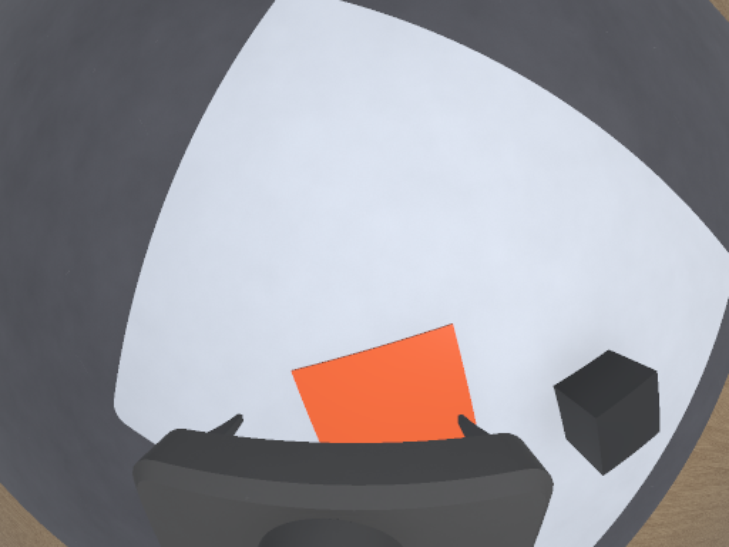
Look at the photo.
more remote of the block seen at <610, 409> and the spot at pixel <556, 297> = the spot at pixel <556, 297>
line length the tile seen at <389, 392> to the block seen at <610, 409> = 5 inches
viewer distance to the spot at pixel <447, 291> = 7 inches
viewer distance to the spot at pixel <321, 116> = 6 inches
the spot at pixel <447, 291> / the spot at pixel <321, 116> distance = 4 inches
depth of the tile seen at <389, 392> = 7 inches
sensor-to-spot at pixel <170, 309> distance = 7 inches
